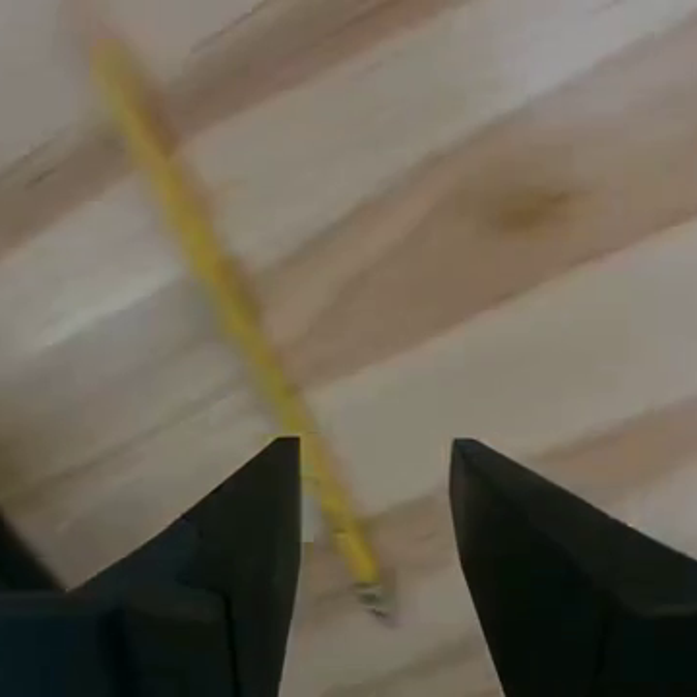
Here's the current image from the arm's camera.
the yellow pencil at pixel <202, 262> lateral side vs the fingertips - left
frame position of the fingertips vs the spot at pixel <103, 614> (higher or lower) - higher
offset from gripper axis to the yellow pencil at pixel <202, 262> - 42mm to the left; 21mm up
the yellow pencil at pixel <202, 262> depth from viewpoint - 170mm
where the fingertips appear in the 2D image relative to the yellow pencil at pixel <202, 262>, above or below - below
